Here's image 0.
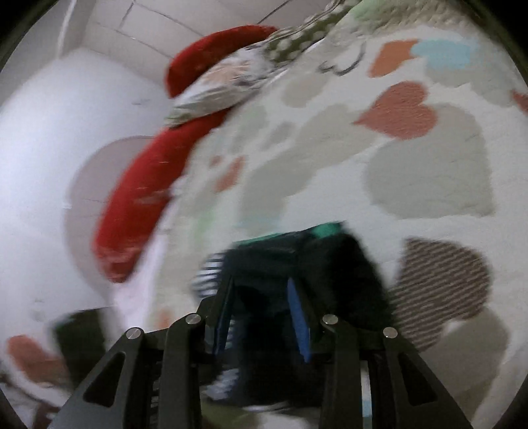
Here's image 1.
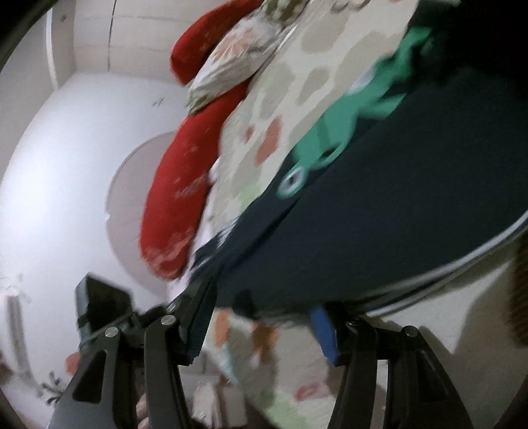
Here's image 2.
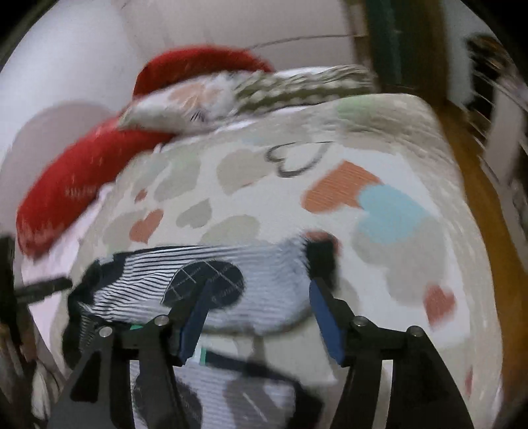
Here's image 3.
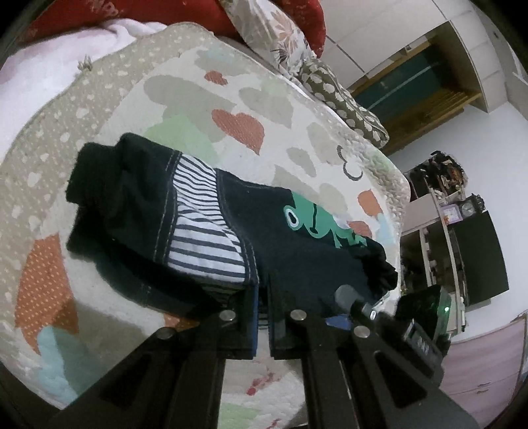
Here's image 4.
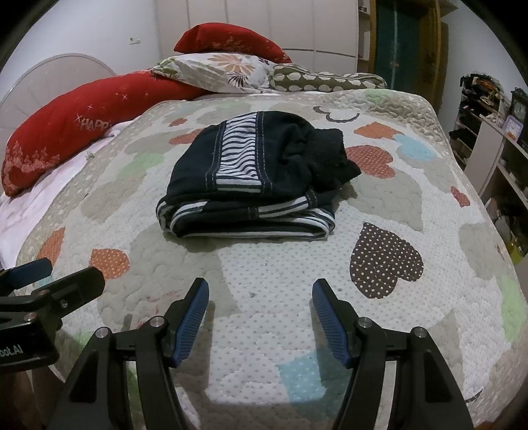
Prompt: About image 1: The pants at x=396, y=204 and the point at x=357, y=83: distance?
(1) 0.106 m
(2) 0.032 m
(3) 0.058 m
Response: 1

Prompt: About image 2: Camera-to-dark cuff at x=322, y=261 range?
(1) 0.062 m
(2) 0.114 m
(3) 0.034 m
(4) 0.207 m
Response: 4

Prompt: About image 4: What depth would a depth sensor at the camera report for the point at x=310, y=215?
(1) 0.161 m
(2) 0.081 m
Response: 1

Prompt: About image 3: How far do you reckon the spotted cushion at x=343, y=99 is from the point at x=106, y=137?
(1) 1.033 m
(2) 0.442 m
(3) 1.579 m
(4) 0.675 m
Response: 4

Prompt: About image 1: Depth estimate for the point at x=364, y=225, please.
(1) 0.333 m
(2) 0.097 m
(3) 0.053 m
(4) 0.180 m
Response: 2

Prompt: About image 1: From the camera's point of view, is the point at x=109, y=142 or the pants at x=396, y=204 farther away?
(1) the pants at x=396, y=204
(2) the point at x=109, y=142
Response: 2

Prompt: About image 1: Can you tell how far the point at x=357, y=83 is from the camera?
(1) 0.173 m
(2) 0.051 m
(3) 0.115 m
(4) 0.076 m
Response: 3

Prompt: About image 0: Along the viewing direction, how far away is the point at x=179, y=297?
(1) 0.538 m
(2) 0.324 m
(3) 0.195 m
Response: 2

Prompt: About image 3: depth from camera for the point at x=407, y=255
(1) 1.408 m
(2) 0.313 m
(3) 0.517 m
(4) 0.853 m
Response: 1

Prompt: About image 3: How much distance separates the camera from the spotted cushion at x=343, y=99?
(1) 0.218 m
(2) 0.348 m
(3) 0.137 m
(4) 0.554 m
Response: 4

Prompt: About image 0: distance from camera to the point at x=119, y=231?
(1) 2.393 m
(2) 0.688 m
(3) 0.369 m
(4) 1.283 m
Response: 2

